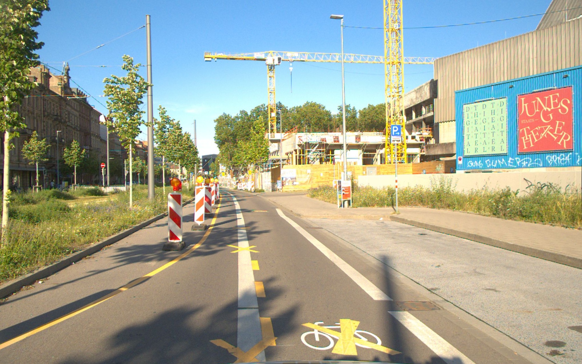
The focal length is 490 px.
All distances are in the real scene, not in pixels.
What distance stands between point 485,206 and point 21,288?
14.4m

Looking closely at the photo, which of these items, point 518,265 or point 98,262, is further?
point 98,262

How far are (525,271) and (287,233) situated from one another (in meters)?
7.34

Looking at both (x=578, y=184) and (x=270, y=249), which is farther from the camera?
(x=578, y=184)

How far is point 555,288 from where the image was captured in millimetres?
6587

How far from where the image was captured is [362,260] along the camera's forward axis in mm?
9425

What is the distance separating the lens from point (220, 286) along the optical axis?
23.2 feet

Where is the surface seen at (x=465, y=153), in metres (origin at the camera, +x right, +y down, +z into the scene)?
(14.82, -2.14, 42.73)

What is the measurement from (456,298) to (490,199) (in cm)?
1103

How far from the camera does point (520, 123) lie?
38.1 metres

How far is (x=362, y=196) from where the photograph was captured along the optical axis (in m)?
25.5

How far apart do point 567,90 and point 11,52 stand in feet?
118

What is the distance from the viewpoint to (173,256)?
9.65 m

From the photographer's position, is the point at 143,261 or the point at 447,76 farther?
the point at 447,76

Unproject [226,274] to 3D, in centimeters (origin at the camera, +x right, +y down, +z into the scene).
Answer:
(-112, 147, 793)

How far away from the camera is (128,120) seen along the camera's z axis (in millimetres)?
20545

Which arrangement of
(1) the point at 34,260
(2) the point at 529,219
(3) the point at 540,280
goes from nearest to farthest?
(3) the point at 540,280
(1) the point at 34,260
(2) the point at 529,219

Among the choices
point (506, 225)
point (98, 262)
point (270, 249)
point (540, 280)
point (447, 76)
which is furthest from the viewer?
point (447, 76)

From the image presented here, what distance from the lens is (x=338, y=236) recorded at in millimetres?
13302

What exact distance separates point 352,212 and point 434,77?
5733 centimetres

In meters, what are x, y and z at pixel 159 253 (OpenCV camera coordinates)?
(-2.84, 1.47, 10.19)

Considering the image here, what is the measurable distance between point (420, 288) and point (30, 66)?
8040 millimetres

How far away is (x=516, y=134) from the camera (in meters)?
38.5
